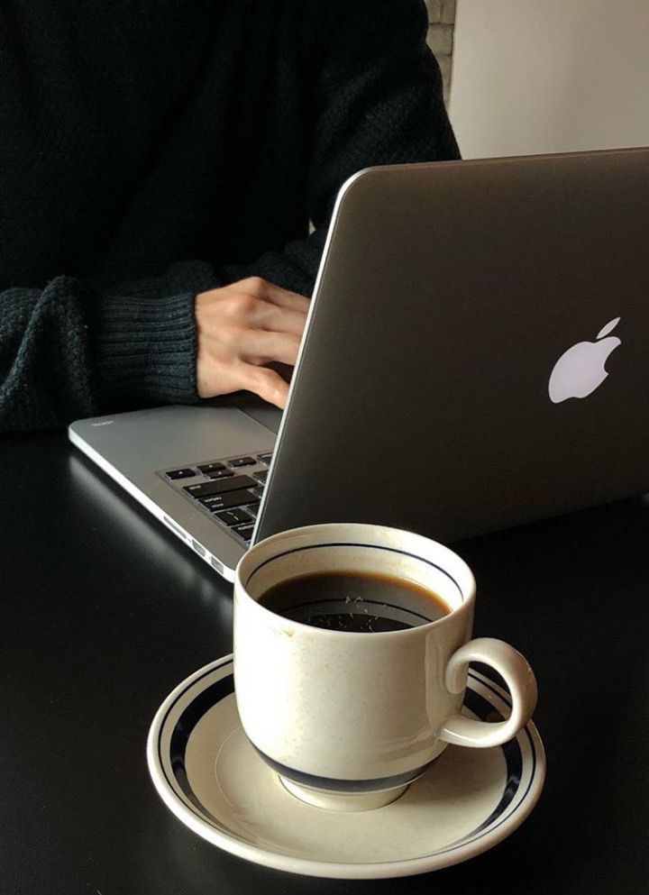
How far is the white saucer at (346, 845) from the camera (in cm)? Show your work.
Edge pixels: (146, 760), (544, 783)
Actual size ~ 16.3 cm
Size in pixels = sqrt((544 - 146)**2 + (783 - 760)**2) = 399 px
Focal length ~ 980 px
Depth = focal length * actual size / size in pixels = 980 * 16.3 / 399 = 40.0 cm
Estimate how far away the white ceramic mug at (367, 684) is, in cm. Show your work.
Edge pixels: (234, 677), (535, 678)
Actual size ~ 12.0 cm
Size in pixels = sqrt((535 - 234)**2 + (678 - 677)**2) = 301 px
Depth = focal length * actual size / size in pixels = 980 * 12.0 / 301 = 39.1 cm
